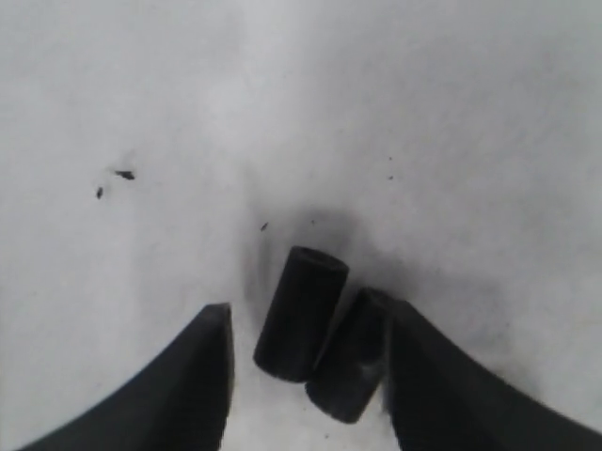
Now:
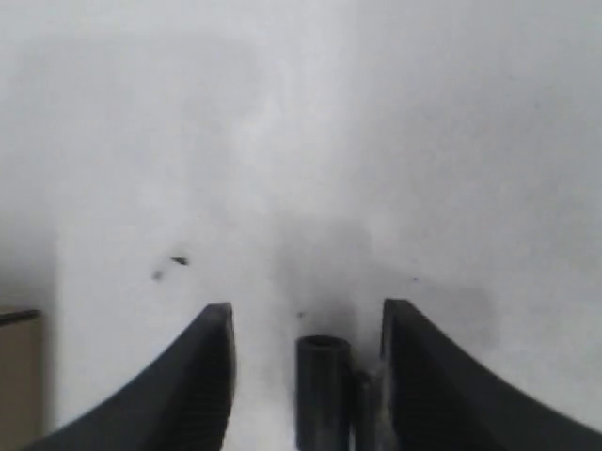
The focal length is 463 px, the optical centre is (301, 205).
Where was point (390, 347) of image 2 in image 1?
on the gripper
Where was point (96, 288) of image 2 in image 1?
[29, 211]
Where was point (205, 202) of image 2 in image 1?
[151, 104]
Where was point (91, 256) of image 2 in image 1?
[20, 173]
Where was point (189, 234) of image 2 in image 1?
[135, 143]
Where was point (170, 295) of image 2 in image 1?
[117, 215]
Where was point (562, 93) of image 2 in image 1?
out of view
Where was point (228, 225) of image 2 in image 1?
[180, 130]
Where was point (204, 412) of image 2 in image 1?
on the gripper
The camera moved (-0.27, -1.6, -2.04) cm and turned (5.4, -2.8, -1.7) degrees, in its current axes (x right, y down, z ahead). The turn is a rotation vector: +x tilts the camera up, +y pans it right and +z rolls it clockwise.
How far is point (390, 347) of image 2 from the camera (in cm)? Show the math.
Match in image 1: it moves with the camera, so can't triangulate
Depth ≈ 10.6 cm
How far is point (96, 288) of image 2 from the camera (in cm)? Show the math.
Match in image 1: (29, 211)
Lens distortion: small
With the camera's turn undone = (29, 211) rotated by (-5.4, 2.8, 1.7) degrees = (57, 246)
Parallax in y = 246 − 288 = -42 px
Pixels from centre = 246 − 205 = 41 px
Depth = (focal length × move down − pixels from centre × move ahead) / parallax = (463 × (-1.6) − 41 × (-2.04)) / (-42) = (-740.8 − (-83.64)) / (-42) = -657.16 / (-42) = 15.6 cm
